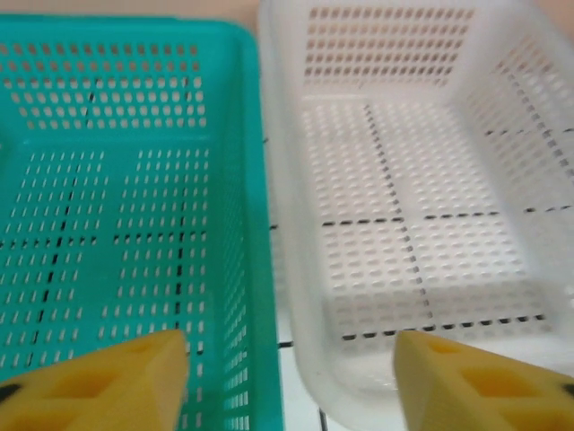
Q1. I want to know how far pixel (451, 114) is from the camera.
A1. 15.6 inches

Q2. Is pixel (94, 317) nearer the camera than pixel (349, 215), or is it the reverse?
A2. pixel (94, 317)

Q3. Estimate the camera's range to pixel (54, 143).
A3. 13.3 inches

